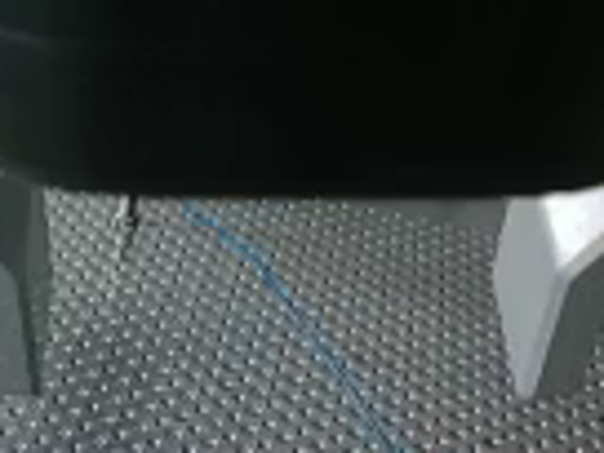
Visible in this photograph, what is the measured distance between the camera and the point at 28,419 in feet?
2.414

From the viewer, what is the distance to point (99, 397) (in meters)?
0.765

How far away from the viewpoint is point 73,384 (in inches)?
30.37

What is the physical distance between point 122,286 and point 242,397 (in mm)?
135

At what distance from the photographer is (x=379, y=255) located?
978mm

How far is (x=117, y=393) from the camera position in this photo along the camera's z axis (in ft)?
2.529

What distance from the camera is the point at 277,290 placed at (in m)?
0.902

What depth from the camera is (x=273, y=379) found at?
81.3 centimetres

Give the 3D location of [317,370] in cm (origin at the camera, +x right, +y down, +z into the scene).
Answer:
(1.0, 8.9, 83.1)

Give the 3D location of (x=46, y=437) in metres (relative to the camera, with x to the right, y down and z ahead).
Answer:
(-0.139, 0.115, 0.723)

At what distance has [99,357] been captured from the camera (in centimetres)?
80.1

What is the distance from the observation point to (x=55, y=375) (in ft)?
2.550

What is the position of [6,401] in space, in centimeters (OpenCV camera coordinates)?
(-16.6, 9.9, 74.6)
